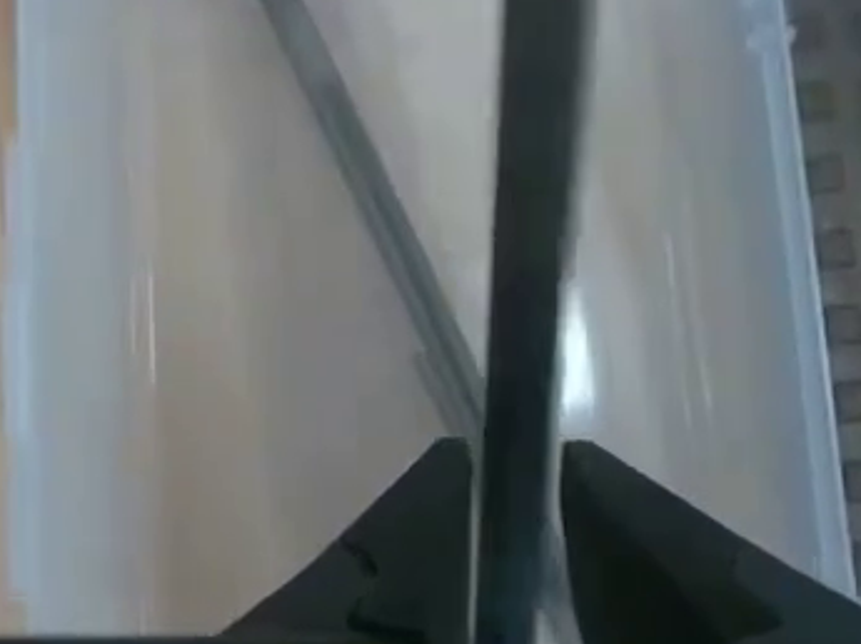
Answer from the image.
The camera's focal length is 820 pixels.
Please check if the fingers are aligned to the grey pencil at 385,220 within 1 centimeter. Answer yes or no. No.
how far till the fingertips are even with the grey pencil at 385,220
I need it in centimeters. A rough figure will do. About 7 centimeters.
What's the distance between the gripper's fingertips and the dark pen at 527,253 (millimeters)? About 31 millimeters.
